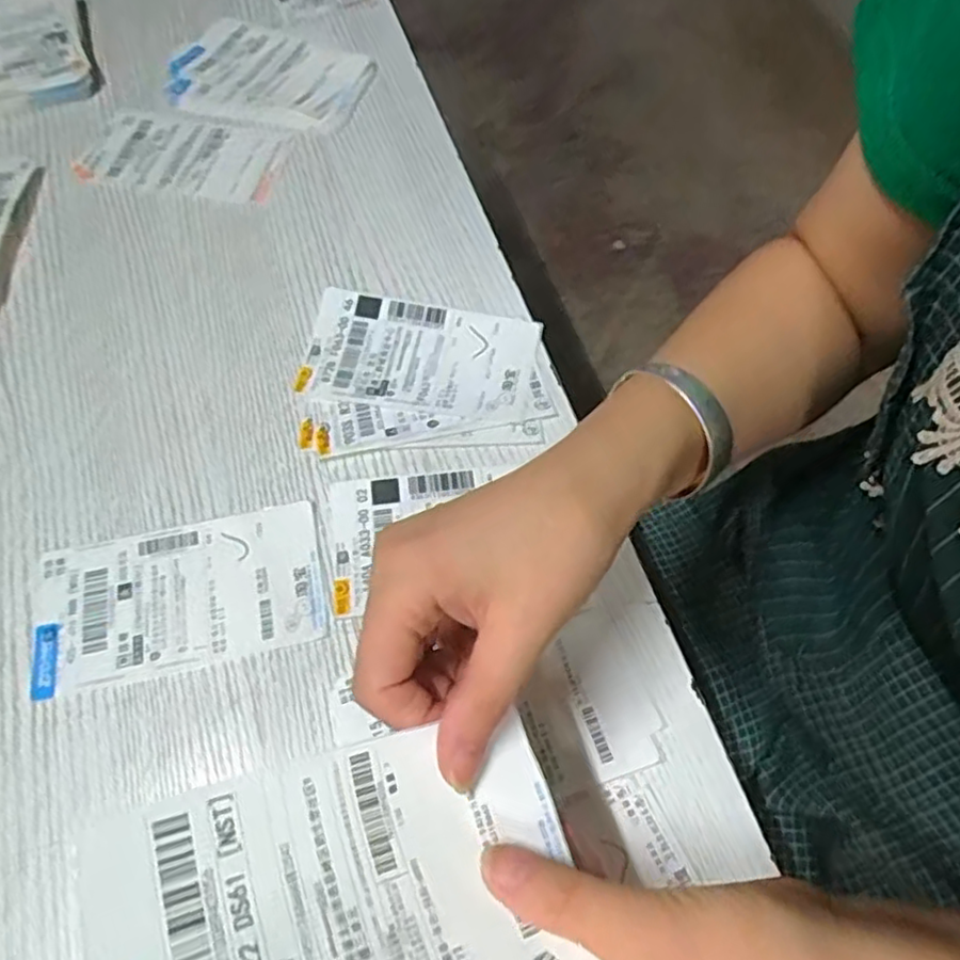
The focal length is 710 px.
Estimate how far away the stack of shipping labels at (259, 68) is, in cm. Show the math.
Edge pixels: (173, 56), (360, 100)
True size ≈ 14.1 cm
Size in pixels = √((360 − 173)² + (100 − 56)²) = 192 px
Depth = focal length × true size / size in pixels = 710 × 14.1 / 192 = 52.1 cm
